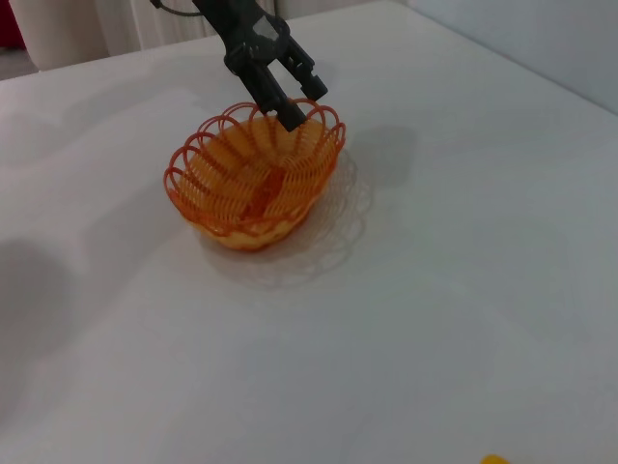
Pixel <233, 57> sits 0.429 meters from the camera.
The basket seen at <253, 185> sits 0.485 meters from the camera.
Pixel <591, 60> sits 0.556 meters from the camera.
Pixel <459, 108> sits 0.571 meters from the camera.
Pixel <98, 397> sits 0.329 meters from the camera.
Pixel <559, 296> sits 0.365 meters from the camera.
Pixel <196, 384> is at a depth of 0.331 meters.
